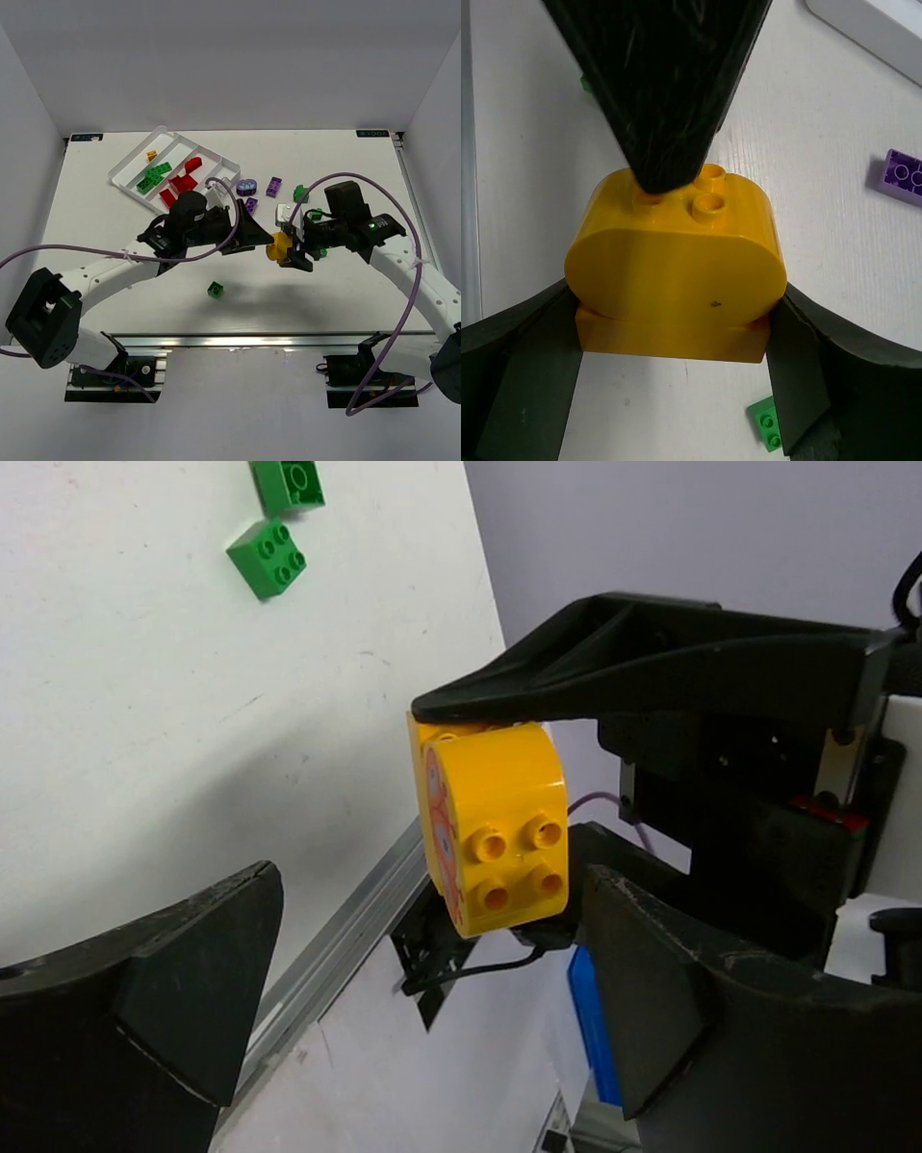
Do we move right or left to line up with the yellow brick at (498, 822)?
A) left
B) right

B

How far must the end effector move forward until its tips are level with the yellow brick at (498, 822)?

1.3 cm

